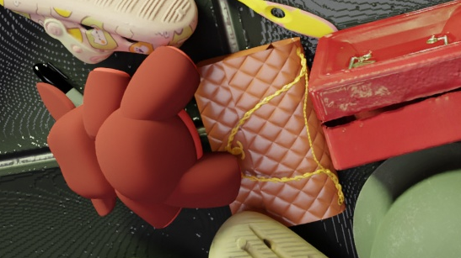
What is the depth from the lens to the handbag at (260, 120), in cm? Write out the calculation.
Opposite edges: (244, 49), (291, 225)
True span across the view ≈ 17.4 cm
Span in pixels = √((291 − 244)² + (225 − 49)²) = 182 px
Focal length ≈ 770 px
Distance from the camera = focal length × true span / span in pixels = 770 × 17.4 / 182 = 73.6 cm
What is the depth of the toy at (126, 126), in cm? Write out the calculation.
Opposite edges: (104, 68), (162, 228)
True span across the view ≈ 16.0 cm
Span in pixels = √((162 − 104)² + (228 − 68)²) = 170 px
Distance from the camera = focal length × true span / span in pixels = 770 × 16.0 / 170 = 72.5 cm
